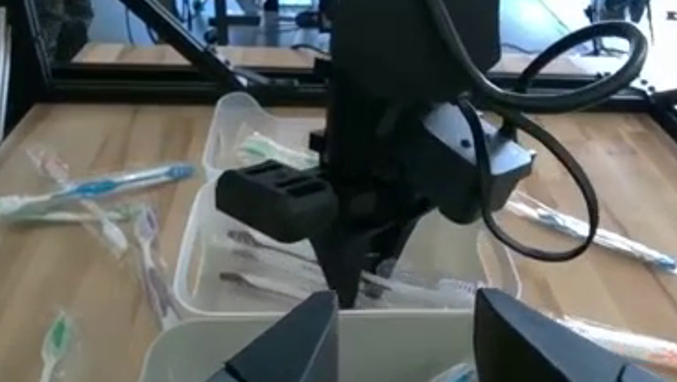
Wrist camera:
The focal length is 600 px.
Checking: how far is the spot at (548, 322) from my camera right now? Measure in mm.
Roughly 90 mm from the viewpoint.
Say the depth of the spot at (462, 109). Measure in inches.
Depth: 11.7 in.
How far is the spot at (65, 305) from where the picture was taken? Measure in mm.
That's 427 mm.
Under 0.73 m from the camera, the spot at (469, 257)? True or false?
True
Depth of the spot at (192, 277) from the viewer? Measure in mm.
It's 384 mm away.
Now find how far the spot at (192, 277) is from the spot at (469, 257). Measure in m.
Just about 0.185 m.
